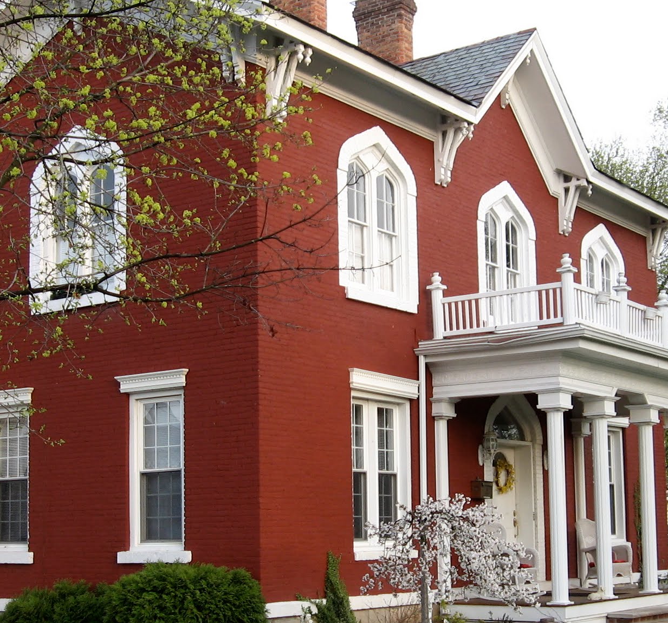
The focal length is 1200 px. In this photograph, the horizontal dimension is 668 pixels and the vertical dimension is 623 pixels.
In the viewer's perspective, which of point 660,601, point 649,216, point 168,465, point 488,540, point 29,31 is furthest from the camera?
point 649,216

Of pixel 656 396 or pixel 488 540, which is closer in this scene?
pixel 488 540

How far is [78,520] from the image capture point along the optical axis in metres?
16.1

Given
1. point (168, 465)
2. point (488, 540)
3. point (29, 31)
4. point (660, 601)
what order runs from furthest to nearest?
1. point (660, 601)
2. point (168, 465)
3. point (488, 540)
4. point (29, 31)

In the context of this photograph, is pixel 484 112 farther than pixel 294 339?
Yes

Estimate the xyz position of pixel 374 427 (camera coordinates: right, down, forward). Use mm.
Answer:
(559, 1595, 16511)

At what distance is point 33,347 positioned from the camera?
672 inches

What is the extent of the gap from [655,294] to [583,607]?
1080cm

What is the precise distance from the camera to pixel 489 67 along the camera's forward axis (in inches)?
774

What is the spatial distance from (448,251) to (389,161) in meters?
1.92

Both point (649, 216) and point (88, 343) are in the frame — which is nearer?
point (88, 343)

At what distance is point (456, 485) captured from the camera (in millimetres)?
17746

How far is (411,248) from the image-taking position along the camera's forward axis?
17.5 metres

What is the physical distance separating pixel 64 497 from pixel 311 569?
3.80 metres

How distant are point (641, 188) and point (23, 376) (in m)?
26.3

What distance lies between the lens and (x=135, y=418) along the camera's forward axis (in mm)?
15806

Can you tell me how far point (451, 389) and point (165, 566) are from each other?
5.34 meters

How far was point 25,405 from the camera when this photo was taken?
16.3m

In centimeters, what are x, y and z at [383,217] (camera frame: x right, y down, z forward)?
(72, -135, 1732)

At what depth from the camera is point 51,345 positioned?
1657 cm

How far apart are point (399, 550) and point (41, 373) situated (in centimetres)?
641

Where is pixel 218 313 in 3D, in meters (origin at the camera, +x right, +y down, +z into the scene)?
(-1.43, 0.02, 14.86)

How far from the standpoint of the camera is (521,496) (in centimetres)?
1999
